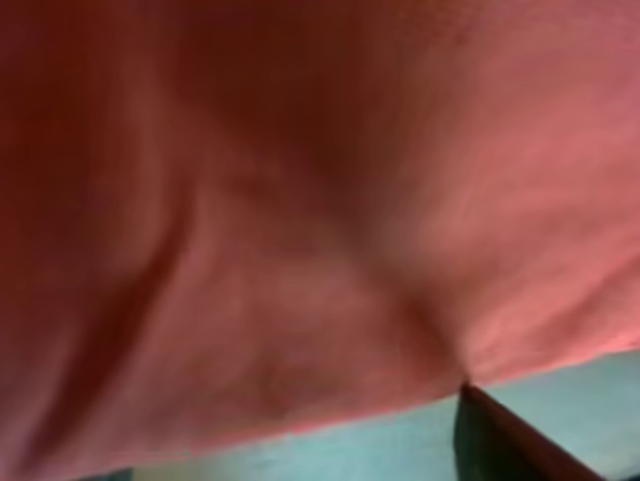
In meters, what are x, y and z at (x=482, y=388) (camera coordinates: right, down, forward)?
(0.041, 0.037, 0.134)

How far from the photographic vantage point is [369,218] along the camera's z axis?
84 mm

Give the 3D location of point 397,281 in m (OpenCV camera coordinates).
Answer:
(0.014, 0.007, 0.096)

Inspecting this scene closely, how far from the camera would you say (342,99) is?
0.069m

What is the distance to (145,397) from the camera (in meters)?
0.091

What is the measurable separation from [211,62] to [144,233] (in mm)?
25

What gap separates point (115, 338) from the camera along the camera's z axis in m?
0.080

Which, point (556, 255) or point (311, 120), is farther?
point (556, 255)

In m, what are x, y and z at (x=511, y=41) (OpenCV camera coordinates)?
(0.026, -0.027, 0.072)

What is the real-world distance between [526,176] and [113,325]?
72 millimetres

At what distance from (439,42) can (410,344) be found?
0.211ft

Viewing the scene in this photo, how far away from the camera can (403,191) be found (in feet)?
0.270

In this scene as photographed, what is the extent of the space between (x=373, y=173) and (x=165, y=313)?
0.038m

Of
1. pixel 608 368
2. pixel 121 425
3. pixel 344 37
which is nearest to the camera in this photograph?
pixel 344 37

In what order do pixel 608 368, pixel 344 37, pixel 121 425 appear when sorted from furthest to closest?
pixel 608 368 > pixel 121 425 > pixel 344 37

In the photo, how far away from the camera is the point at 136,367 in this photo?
8.5 cm

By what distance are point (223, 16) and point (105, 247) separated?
3.4 centimetres

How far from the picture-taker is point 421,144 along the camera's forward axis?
0.078 m

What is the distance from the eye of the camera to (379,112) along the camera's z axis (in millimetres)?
72

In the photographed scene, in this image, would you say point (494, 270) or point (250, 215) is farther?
point (494, 270)

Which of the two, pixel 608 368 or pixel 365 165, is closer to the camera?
pixel 365 165

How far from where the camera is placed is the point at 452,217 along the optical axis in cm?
9.0

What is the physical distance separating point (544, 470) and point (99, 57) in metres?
0.071
